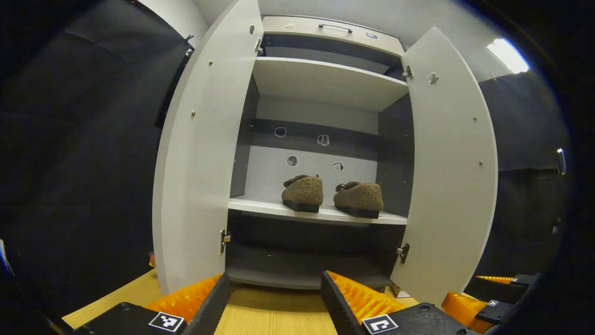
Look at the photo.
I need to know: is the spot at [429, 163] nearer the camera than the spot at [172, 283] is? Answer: No.
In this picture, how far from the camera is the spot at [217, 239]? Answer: About 0.345 m.
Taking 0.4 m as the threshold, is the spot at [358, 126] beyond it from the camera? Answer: Yes.
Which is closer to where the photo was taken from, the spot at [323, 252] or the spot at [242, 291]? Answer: The spot at [242, 291].
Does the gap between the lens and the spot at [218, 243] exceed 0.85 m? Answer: No.
